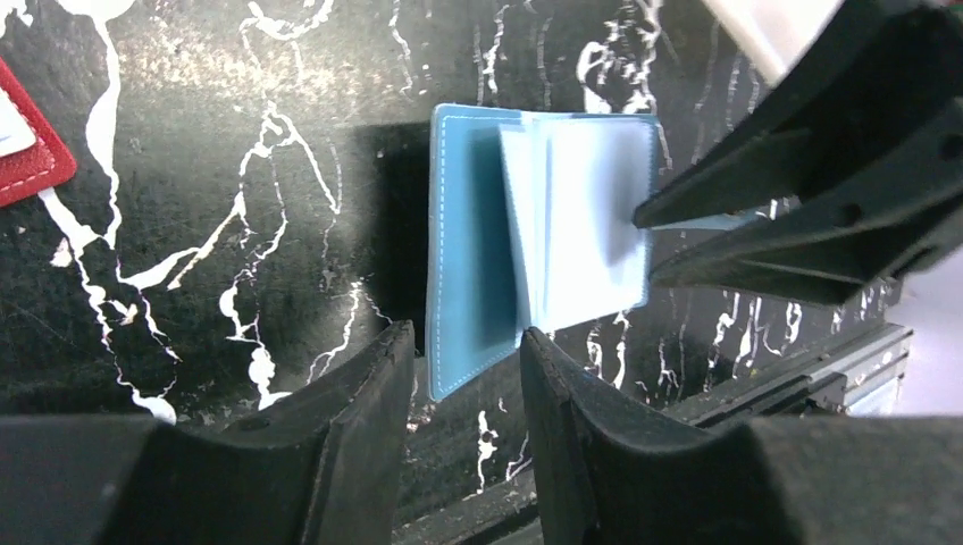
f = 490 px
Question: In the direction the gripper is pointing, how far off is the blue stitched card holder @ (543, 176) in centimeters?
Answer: 8

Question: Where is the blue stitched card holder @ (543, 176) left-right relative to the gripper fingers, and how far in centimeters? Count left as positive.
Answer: -3

